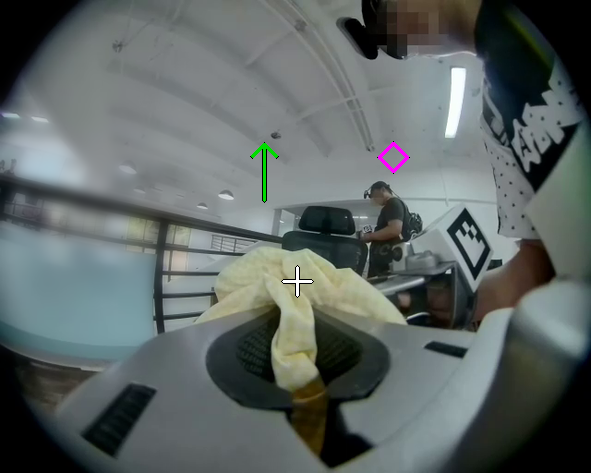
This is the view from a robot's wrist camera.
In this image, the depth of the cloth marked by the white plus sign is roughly 0.11 m.
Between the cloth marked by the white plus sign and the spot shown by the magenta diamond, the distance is 3.66 m.
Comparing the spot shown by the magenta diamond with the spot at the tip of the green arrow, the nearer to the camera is the spot shown by the magenta diamond.
